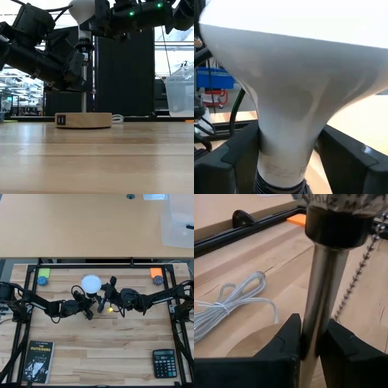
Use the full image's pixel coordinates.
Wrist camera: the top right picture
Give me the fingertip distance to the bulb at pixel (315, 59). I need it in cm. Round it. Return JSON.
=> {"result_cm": 6}
